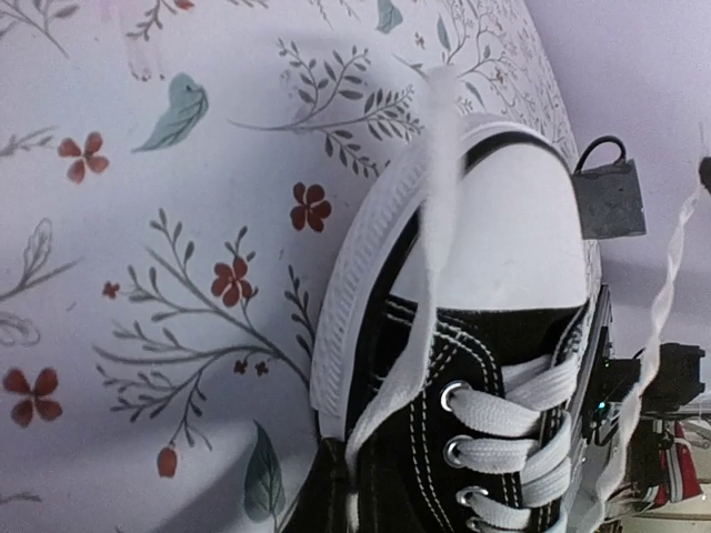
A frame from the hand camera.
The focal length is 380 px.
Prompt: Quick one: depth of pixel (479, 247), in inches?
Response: 3.4 inches

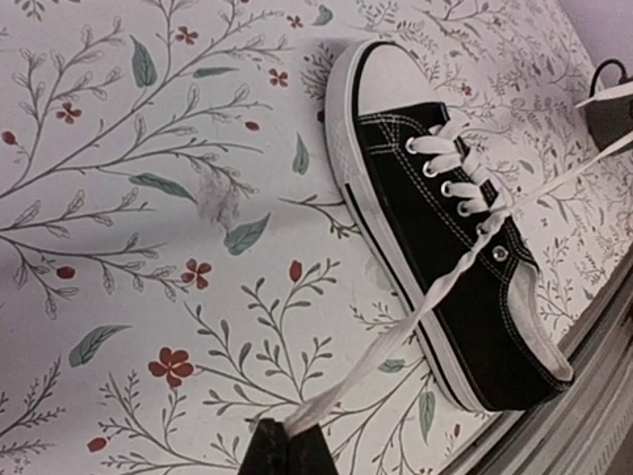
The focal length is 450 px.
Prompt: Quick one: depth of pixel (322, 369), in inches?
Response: 9.1 inches

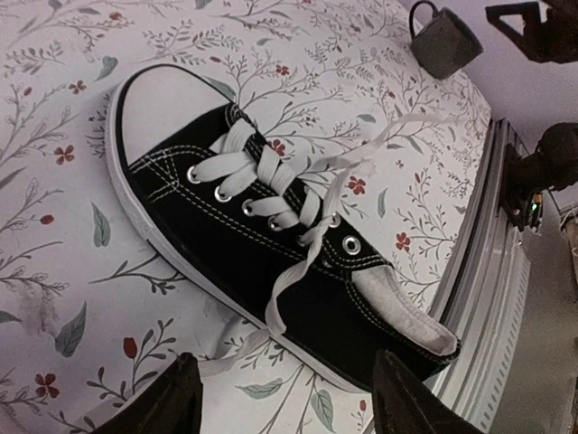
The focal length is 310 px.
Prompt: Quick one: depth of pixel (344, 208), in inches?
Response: 9.1 inches

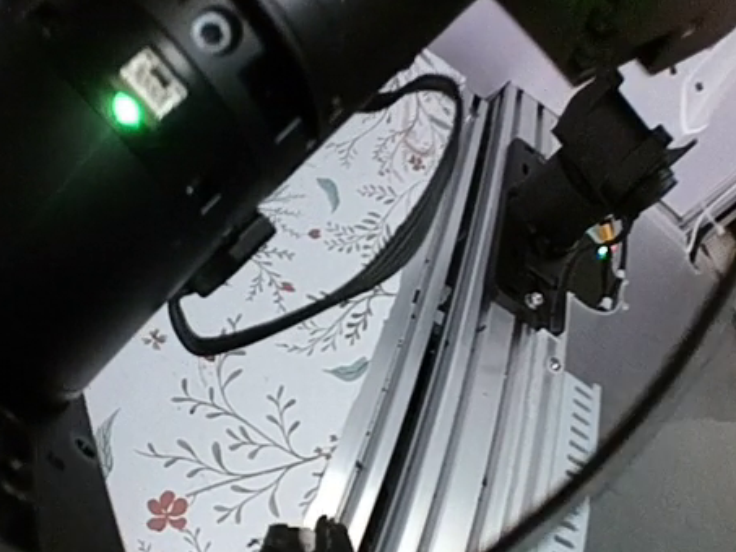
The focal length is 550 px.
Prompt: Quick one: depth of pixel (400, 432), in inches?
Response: 11.2 inches

